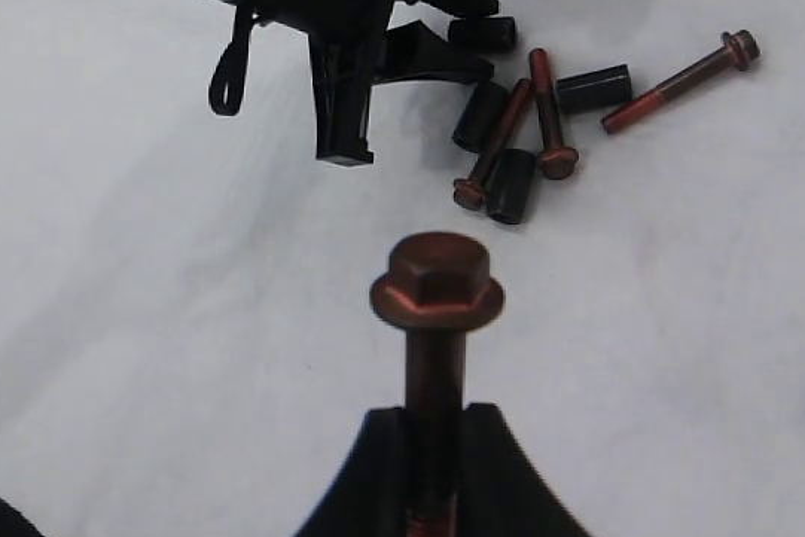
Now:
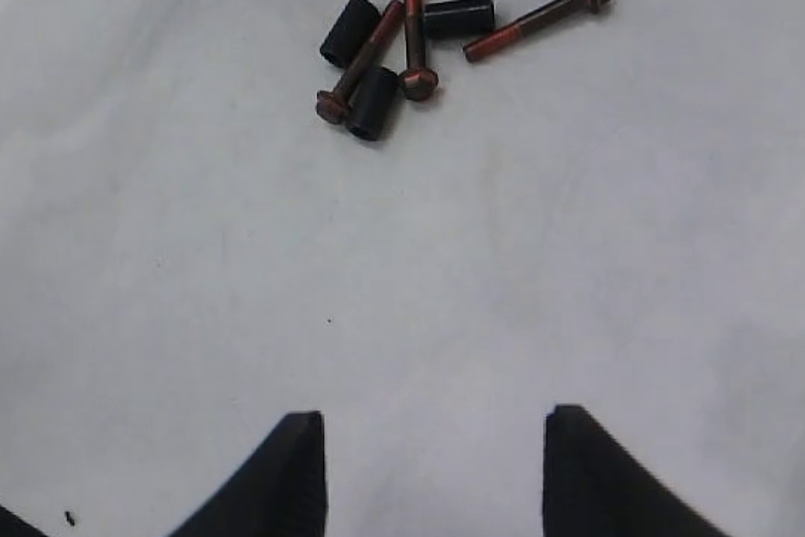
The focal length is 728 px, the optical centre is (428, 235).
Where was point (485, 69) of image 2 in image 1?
[627, 139]
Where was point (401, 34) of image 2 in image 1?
[532, 113]
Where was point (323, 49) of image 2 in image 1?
[455, 136]
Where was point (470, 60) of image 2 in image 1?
[610, 131]
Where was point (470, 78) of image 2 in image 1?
[611, 149]
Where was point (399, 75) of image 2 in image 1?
[537, 155]
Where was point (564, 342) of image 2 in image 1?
[755, 433]
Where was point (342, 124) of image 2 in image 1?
[482, 210]
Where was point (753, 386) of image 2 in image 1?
out of view
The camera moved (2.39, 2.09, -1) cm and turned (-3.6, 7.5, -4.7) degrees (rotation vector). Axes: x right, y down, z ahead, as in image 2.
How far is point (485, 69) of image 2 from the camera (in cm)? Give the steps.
Same point in image 1: (627, 139)
Lens distortion: small
Corrected for the turn = (627, 139) rotated by (3.6, -7.5, 4.7) degrees = (538, 108)
Parallax in x = 538 − 485 = 53 px
Pixels from centre = 538 − 428 = 110 px
Depth = (focal length × move right − pixels from centre × move ahead) ÷ parallax = (728 × 2.39 − 110 × (-1)) ÷ 53 = (1739.92 − (-110)) ÷ 53 = 1849.92 ÷ 53 = 34.9 cm
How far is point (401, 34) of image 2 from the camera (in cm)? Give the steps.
Same point in image 1: (532, 113)
Lens distortion: small
Corrected for the turn = (532, 113) rotated by (3.6, -7.5, 4.7) degrees = (448, 72)
Parallax in x = 448 − 401 = 47 px
Pixels from centre = 448 − 428 = 20 px
Depth = (focal length × move right − pixels from centre × move ahead) ÷ parallax = (728 × 2.39 − 20 × (-1)) ÷ 47 = (1739.92 − (-20)) ÷ 47 = 1759.92 ÷ 47 = 37.4 cm
